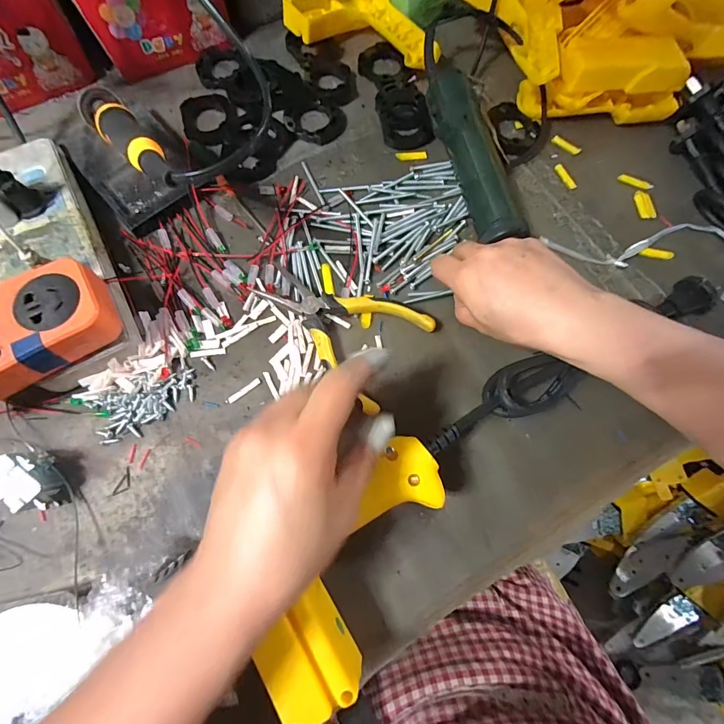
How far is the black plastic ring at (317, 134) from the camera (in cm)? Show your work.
Opposite edges: (284, 122), (346, 122)
Actual size across the view ~ 6.5 cm
Size in pixels = 346 - 284 = 62 px
Focal length ~ 380 px
Distance = focal length * actual size / size in pixels = 380 * 6.5 / 62 = 39.8 cm
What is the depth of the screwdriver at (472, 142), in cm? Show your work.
Opposite edges: (437, 63), (507, 238)
Actual size across the view ~ 17.6 cm
Size in pixels = sqrt((507 - 437)**2 + (238 - 63)**2) = 188 px
Distance = focal length * actual size / size in pixels = 380 * 17.6 / 188 = 35.6 cm
